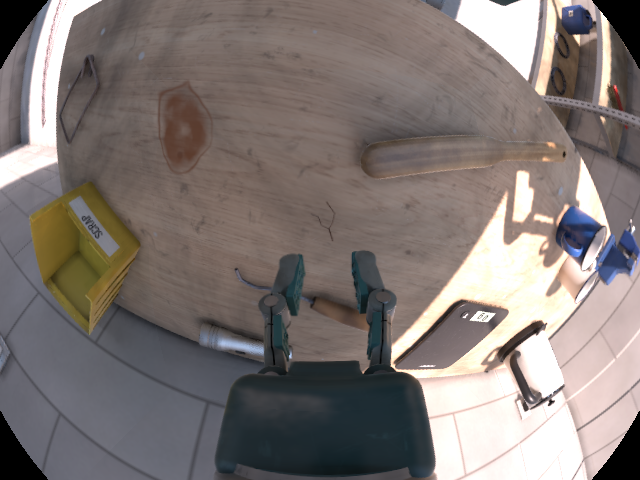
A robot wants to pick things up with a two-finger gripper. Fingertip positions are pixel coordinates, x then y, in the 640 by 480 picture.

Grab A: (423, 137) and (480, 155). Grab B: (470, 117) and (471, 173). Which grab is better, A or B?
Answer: B

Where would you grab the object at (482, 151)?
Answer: [[476, 173], [481, 121]]

